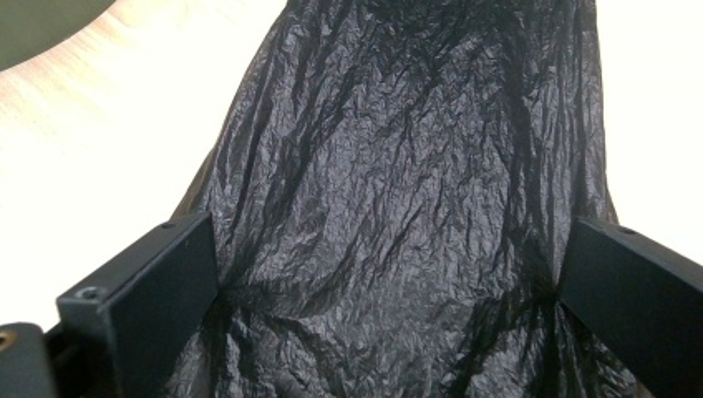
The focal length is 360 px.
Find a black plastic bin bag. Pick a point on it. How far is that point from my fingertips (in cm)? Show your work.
Where the fingertips would meet: pixel (379, 220), depth ≈ 11.2 cm
Black plastic bin bag: pixel (402, 176), depth ≈ 9.8 cm
Ahead = object depth - fingertip depth = 9.8 - 11.2 = -1.4 cm
Right of the fingertips ≈ 0.5 cm
Down from the fingertips ≈ -1.3 cm
Distance = sqrt(ahead^2 + right^2 + down^2) = sqrt((-1.4)^2 + 0.5^2 + (-1.3)^2) = 2.0 cm
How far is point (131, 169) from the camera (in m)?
0.116
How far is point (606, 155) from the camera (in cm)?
11.4
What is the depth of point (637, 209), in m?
0.108
